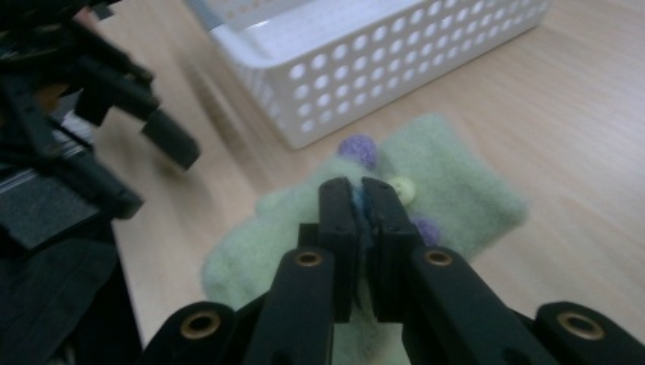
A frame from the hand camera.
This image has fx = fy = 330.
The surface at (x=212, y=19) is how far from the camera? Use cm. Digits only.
21.9

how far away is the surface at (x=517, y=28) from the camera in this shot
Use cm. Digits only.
28.5

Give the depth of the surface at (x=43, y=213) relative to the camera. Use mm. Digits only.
1051

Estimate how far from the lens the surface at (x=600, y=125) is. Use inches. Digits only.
9.1

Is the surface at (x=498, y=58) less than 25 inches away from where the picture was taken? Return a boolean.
True

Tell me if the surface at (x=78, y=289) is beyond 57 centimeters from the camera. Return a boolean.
False

